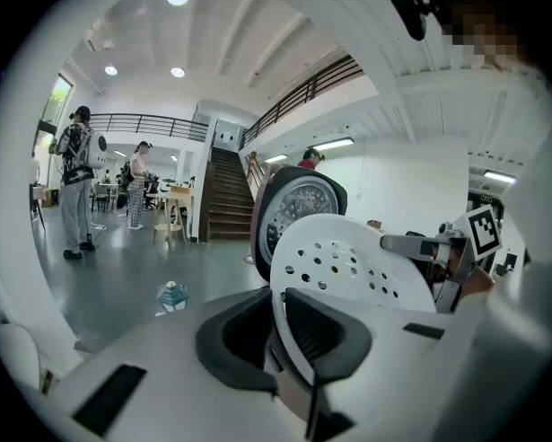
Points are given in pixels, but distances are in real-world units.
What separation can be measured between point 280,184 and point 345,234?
0.132 metres

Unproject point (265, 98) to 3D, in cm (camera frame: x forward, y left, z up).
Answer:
(462.1, 47.6, 525.8)

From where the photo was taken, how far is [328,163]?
10.098 feet

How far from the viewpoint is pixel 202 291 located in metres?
1.100

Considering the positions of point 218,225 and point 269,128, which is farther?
point 269,128

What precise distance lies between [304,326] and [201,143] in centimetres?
561.0

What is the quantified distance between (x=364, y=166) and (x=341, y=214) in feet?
9.103

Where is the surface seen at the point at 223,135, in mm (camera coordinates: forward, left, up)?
(4794, 2125, 3502)

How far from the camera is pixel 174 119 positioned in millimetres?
3457

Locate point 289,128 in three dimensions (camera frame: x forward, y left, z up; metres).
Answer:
(2.455, -0.271, 1.913)

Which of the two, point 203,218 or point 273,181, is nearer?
point 273,181

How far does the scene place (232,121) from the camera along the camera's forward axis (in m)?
4.642

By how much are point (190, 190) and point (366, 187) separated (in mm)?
3192

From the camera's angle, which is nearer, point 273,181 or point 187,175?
point 273,181

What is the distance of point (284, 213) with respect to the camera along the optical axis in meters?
0.269

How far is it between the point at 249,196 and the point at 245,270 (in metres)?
2.403

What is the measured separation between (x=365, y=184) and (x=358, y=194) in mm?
245

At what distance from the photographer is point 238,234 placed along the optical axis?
259.4cm

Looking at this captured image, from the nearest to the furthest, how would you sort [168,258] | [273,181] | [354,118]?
[273,181]
[168,258]
[354,118]

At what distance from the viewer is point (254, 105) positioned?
15.067 ft

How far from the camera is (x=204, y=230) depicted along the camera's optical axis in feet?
6.737

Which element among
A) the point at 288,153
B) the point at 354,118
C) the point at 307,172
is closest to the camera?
the point at 307,172

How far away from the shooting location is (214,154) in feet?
13.767
